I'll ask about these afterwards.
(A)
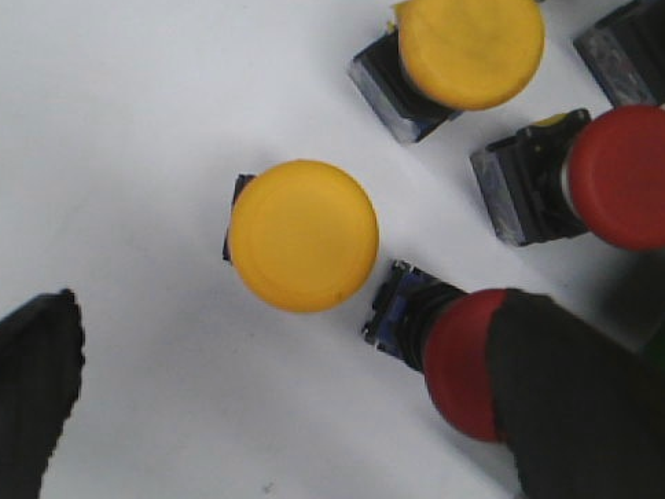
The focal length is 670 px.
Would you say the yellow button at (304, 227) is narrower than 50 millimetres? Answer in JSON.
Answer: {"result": true}
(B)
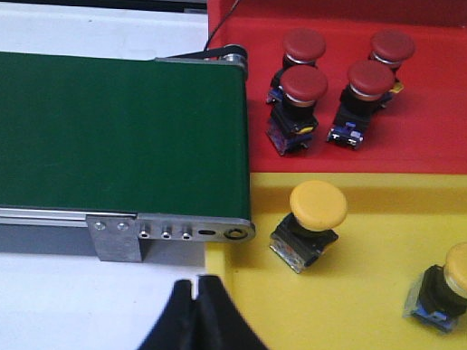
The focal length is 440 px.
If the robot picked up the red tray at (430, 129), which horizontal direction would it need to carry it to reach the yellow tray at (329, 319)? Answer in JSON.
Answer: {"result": "left"}
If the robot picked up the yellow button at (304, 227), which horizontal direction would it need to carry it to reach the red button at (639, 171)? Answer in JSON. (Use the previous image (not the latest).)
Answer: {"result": "right"}
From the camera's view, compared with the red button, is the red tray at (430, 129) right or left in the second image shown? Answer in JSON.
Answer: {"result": "right"}
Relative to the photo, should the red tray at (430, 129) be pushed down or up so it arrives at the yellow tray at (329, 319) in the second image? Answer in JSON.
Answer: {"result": "down"}
